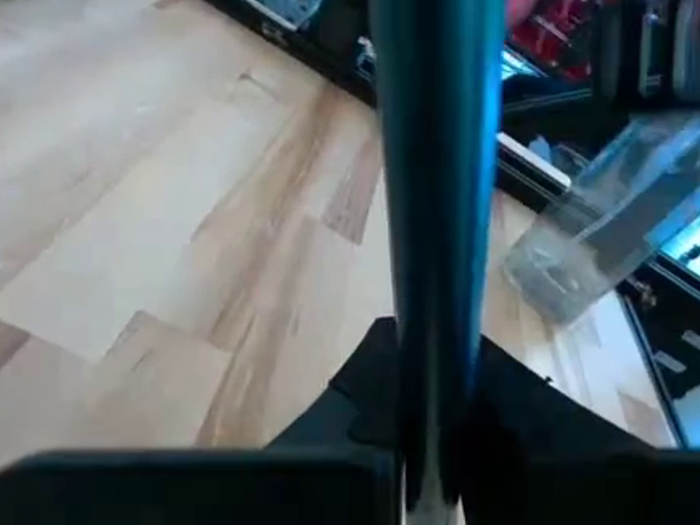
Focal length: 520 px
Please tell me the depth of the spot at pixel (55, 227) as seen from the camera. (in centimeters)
23.4 centimeters
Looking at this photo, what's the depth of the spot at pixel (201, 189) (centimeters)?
30.3 centimeters
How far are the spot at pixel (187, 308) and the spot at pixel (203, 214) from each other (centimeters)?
6.7 centimeters
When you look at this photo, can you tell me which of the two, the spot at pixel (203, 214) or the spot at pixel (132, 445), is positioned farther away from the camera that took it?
The spot at pixel (203, 214)
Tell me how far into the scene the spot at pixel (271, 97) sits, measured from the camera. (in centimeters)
42.3 centimeters
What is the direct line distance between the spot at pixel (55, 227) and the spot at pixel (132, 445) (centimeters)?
10.6 centimeters
